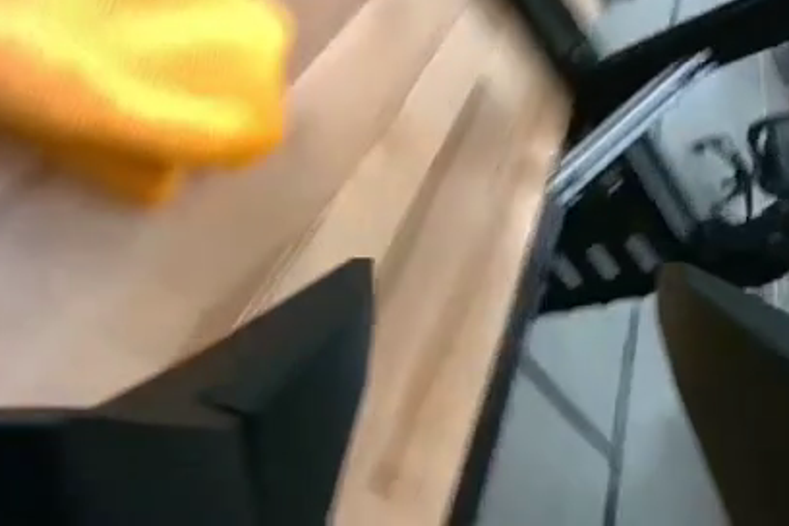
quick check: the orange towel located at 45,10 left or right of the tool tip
Should be left.
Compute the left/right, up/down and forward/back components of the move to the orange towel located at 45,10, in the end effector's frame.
Move the gripper 15.4 centimeters left, 3.9 centimeters up and 11.8 centimeters forward.
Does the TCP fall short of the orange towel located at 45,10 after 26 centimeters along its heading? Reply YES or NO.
NO.
